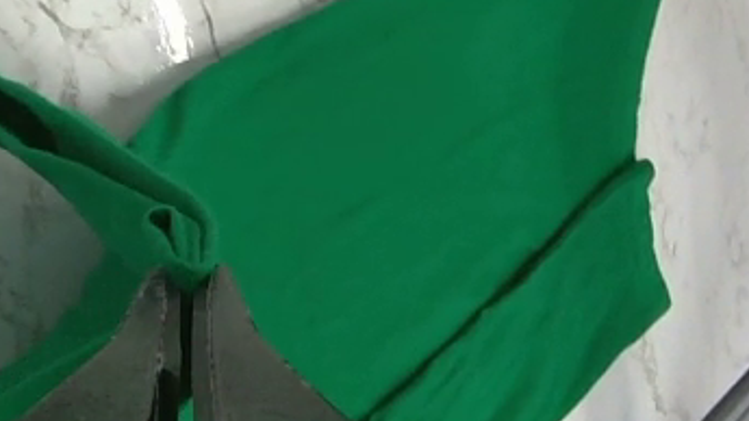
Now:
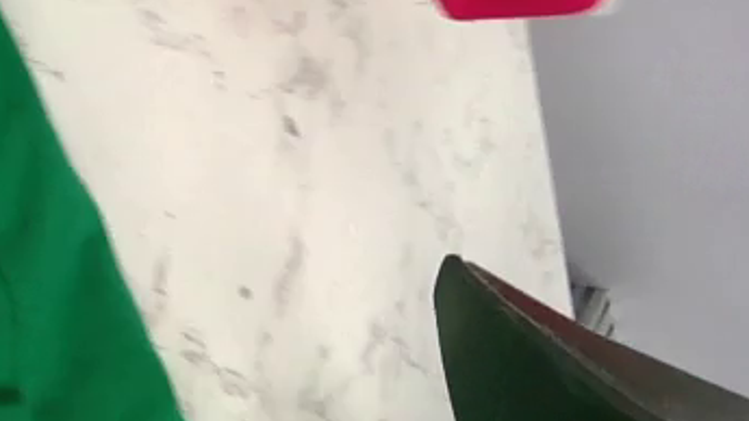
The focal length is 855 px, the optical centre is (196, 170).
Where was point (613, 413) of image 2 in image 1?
on the gripper
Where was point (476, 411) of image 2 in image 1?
on the gripper
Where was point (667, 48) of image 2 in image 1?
out of view
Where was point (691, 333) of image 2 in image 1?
out of view
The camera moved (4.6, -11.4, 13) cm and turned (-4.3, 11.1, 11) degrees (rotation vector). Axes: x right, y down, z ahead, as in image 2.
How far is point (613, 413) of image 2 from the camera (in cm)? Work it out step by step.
Match in image 1: it moves with the camera, so can't triangulate
Depth by eye ≈ 8.4 cm
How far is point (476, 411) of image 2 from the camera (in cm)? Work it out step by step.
Match in image 1: it moves with the camera, so can't triangulate
Depth by eye ≈ 12.5 cm
